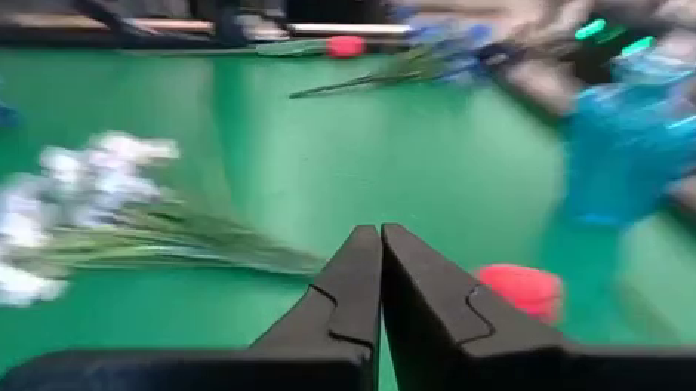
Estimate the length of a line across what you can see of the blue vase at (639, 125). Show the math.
Physical size ~ 13.0 cm
Edge pixels: (633, 222), (644, 52)
Size in the image = sqrt((644 - 633)**2 + (222 - 52)**2) = 170 px
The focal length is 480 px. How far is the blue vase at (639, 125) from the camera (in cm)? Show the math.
Depth = focal length * physical size / size in the image = 480 * 13.0 / 170 = 36.7 cm
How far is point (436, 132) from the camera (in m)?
0.51
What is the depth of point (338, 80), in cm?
63.0
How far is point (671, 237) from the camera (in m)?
0.38
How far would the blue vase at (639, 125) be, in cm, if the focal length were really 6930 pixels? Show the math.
Depth = focal length * physical size / size in the image = 6930 * 13.0 / 170 = 529.9 cm
